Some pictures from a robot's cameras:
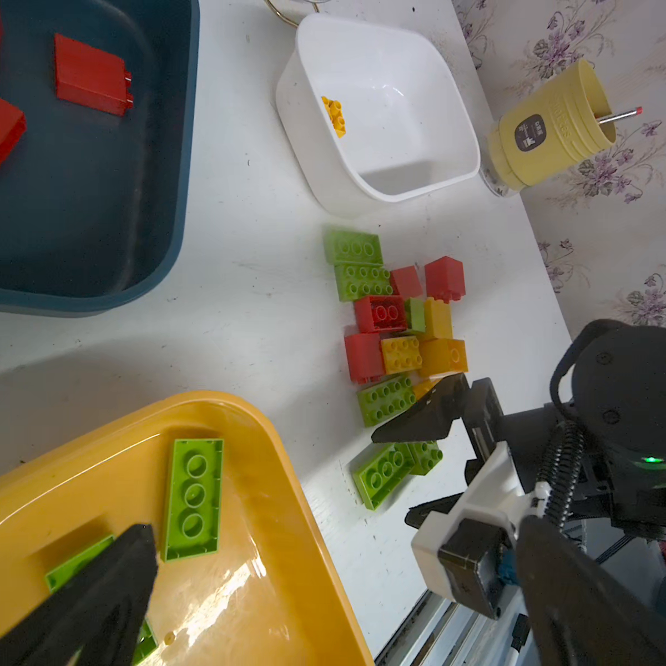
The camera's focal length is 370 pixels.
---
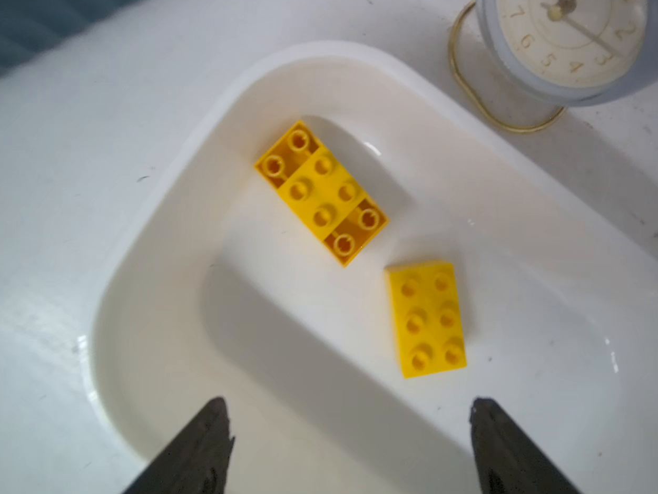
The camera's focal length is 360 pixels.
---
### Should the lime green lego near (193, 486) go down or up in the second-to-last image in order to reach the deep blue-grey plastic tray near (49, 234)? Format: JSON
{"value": "up"}

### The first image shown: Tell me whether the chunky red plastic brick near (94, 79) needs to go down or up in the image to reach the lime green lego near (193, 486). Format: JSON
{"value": "down"}

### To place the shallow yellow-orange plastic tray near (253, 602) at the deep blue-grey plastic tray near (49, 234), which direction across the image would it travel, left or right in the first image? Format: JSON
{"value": "left"}

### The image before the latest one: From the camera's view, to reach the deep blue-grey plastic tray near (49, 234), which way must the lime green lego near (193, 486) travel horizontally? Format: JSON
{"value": "left"}

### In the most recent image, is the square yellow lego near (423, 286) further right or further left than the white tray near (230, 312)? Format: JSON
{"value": "right"}

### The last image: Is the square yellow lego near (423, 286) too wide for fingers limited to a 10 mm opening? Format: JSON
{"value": true}

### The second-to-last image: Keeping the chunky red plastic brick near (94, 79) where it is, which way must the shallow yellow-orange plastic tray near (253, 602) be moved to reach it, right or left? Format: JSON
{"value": "left"}

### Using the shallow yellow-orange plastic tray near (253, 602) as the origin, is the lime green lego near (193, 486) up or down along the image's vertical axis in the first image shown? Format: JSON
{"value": "up"}

